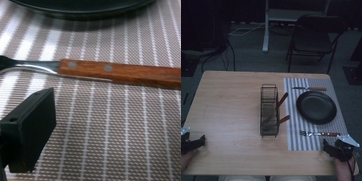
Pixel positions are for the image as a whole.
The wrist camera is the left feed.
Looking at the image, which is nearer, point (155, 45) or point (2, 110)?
point (2, 110)

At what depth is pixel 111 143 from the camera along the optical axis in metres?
0.102

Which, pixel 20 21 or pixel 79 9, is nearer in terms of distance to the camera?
pixel 79 9

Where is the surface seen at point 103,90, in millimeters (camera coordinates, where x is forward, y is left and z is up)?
(124, -10, 0)

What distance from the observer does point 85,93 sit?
0.405ft

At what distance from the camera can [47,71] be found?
13.3 cm

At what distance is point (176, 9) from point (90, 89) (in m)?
0.141

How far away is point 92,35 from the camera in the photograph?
15.7cm

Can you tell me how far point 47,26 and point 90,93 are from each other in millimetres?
90

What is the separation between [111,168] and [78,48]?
0.102 metres

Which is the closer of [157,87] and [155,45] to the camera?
[157,87]

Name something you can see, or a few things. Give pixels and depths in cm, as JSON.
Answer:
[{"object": "striped placemat", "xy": [124, 151], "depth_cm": 9.9}, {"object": "wooden-handled fork", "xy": [123, 73], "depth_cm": 12.1}]

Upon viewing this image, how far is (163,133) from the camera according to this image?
0.104 m

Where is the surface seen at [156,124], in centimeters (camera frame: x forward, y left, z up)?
(10.7, -4.5, -2.3)

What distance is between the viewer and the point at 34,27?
16.8 cm

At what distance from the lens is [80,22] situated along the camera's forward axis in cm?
16.9

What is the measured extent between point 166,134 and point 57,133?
71 millimetres

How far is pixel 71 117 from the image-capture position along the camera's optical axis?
0.113m
